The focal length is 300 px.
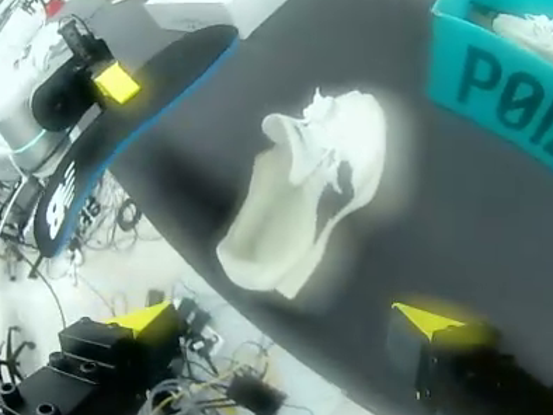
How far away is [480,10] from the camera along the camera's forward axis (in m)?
0.38

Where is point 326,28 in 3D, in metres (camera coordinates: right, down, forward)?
(0.094, -0.346, 0.494)

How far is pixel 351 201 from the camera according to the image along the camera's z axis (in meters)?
0.34

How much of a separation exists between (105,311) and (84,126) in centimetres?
115.0

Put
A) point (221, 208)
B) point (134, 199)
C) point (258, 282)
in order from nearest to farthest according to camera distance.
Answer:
point (258, 282), point (221, 208), point (134, 199)

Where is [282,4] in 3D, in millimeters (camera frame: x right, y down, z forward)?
(10, -464, 566)

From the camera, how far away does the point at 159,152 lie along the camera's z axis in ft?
1.71

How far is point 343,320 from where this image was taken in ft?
1.07

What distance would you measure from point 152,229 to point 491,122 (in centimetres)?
148.4

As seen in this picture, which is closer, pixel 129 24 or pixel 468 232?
pixel 468 232

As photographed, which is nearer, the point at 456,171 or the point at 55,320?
the point at 456,171

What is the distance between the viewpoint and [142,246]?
143.4cm

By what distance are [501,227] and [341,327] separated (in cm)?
23.6

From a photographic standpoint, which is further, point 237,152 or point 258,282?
point 237,152

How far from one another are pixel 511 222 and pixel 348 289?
0.23 metres

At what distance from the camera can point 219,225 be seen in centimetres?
42.3

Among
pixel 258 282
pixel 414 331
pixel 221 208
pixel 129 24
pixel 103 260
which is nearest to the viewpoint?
pixel 414 331

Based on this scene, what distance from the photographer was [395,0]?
1.544 ft

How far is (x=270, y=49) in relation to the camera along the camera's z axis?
20.42 inches

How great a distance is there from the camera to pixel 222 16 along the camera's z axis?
0.52 meters

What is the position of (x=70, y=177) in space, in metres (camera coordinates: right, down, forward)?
(-0.165, -0.023, 0.196)

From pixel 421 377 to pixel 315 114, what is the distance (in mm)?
303

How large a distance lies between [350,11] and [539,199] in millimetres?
489
